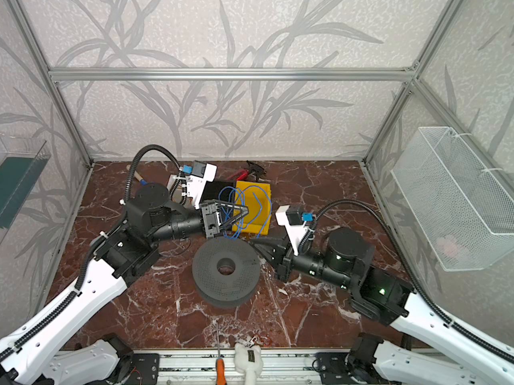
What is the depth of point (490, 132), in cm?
73.6
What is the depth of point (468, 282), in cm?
79.3
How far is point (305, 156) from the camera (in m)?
1.281
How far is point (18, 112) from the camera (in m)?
0.856
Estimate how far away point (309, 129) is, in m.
1.178
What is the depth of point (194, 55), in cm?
94.2
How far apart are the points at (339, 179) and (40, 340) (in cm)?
108.9
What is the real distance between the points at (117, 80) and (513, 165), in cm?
112.1
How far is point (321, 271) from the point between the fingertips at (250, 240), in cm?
15.5
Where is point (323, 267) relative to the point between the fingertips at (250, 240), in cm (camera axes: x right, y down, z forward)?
12.6, 3.2, -9.2
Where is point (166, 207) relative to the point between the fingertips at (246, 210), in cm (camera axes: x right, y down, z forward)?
-14.6, -1.3, -10.0
